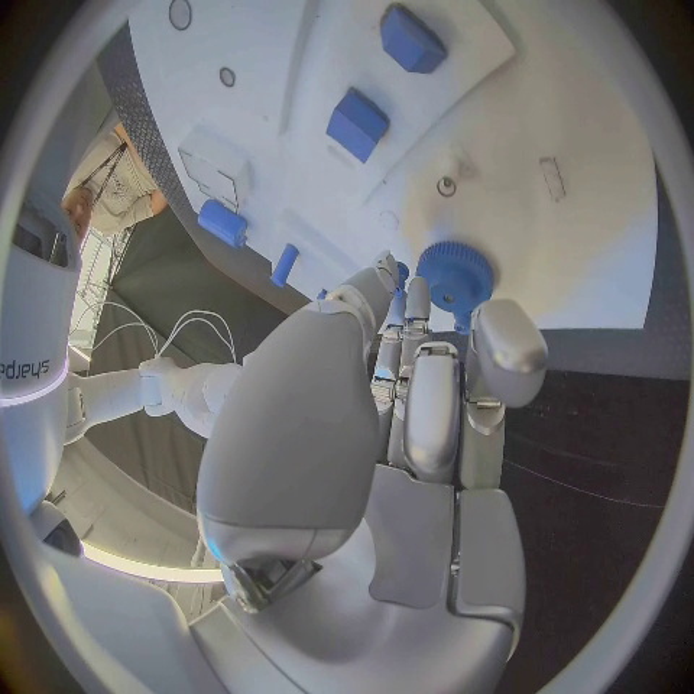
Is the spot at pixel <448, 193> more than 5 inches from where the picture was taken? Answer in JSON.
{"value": false}
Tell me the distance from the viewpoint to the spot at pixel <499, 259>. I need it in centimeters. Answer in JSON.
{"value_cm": 10.1}
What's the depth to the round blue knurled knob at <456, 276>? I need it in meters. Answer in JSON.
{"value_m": 0.116}
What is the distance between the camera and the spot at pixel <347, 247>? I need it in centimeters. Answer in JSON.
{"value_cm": 17.5}
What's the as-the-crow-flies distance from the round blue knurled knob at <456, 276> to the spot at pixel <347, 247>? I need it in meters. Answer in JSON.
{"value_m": 0.101}
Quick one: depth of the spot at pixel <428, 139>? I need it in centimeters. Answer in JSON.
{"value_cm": 6.8}
